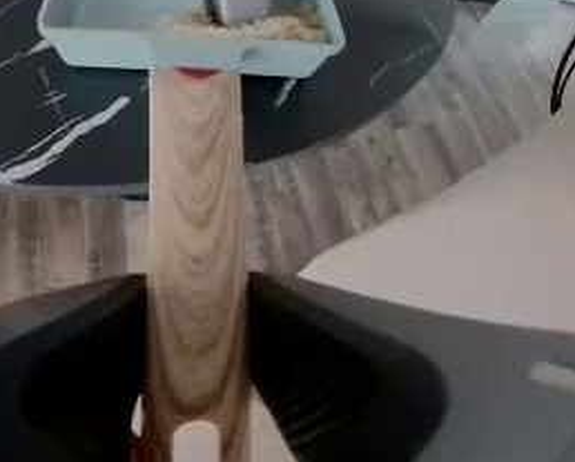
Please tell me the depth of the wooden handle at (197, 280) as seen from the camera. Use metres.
about 0.102 metres
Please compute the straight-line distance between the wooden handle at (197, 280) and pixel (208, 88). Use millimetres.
about 67 millimetres
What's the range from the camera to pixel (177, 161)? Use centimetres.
about 10.6 centimetres
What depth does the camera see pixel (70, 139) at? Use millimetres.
about 138 millimetres
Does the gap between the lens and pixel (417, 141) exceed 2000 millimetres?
no
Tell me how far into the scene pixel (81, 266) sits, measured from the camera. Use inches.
about 29.2 inches
